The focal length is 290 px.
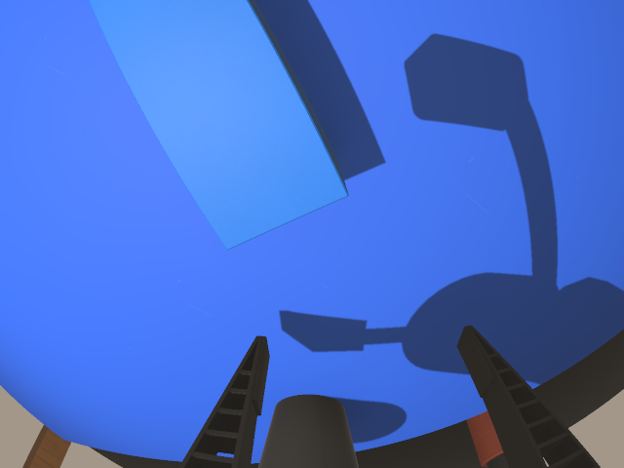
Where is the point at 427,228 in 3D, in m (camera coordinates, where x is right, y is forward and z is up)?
(0.055, 0.131, 0.003)

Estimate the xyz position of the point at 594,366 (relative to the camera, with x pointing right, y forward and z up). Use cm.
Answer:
(235.9, 144.5, -110.4)

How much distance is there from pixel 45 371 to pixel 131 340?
22.5cm

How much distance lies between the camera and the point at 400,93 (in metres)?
0.10

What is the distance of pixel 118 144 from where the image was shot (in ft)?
0.37

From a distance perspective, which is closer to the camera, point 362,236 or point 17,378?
point 362,236

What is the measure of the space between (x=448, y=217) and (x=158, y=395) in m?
0.27

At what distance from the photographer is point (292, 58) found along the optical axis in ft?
0.32

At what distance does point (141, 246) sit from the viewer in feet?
0.45

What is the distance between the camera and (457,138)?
0.11 m

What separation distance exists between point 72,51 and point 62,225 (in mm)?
101

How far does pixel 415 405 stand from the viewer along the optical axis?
206 millimetres

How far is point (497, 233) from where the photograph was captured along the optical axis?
0.13m

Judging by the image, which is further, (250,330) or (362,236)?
(250,330)

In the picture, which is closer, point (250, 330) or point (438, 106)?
point (438, 106)

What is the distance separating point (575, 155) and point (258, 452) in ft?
1.26

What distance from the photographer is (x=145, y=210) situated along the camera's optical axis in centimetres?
12.8
